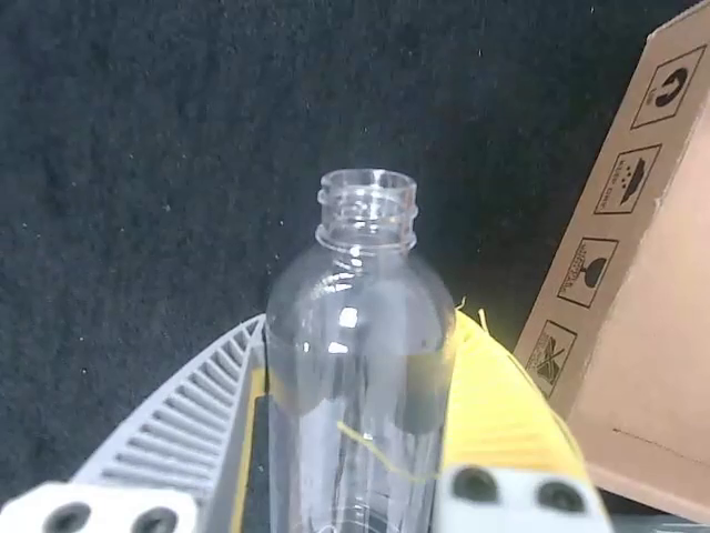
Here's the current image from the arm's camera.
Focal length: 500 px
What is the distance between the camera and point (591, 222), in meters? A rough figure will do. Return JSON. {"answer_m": 0.17}
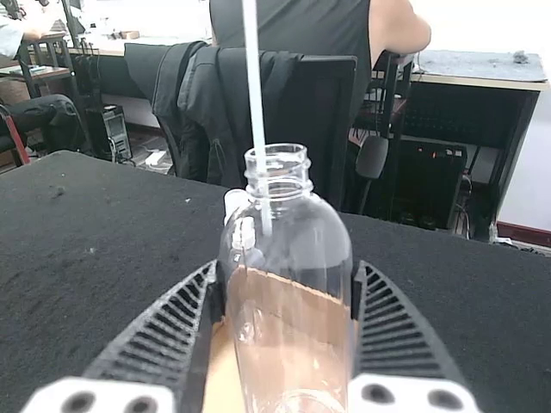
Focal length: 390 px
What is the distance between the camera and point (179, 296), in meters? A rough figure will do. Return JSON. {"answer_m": 0.11}
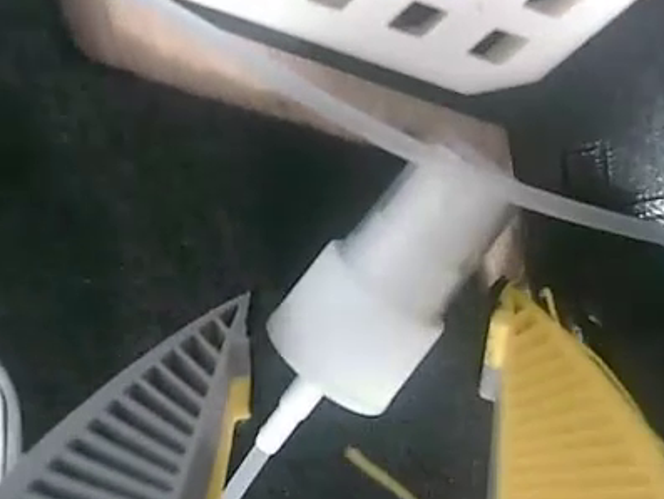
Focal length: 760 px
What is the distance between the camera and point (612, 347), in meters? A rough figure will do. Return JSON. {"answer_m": 0.13}
